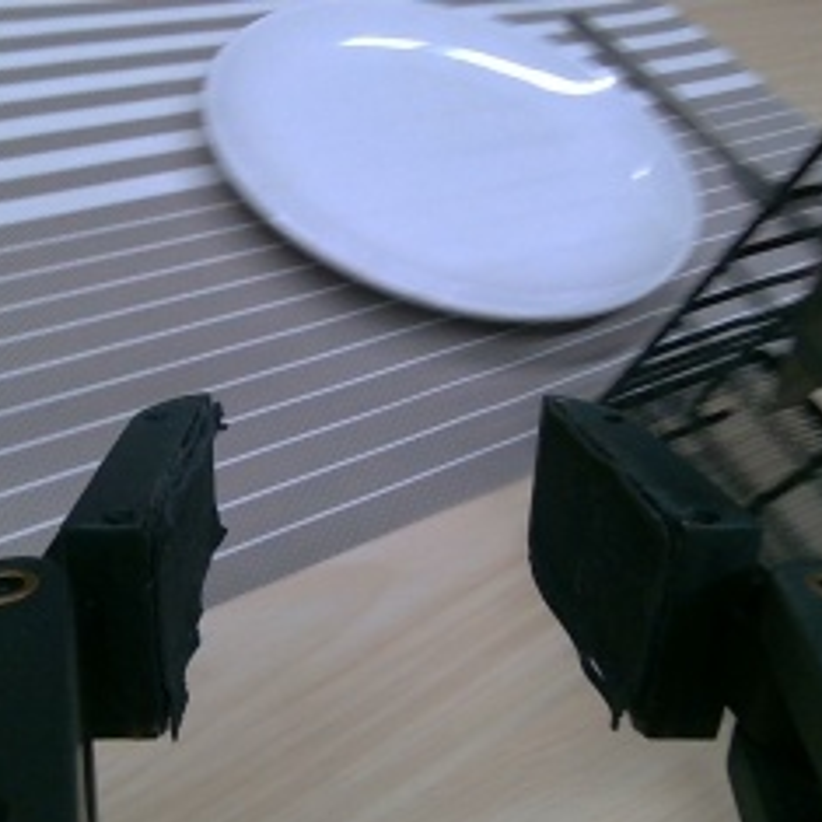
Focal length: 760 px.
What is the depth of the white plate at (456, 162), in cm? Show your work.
Actual size ≈ 19.8 cm
Edge pixels: (207, 80), (695, 242)
Size in the image = √((695 - 207)² + (242 - 80)²) = 514 px
Depth = focal length · actual size / size in the image = 760 · 19.8 / 514 = 29.3 cm
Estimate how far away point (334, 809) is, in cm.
17.1
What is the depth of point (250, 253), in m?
0.268
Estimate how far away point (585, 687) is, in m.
0.198
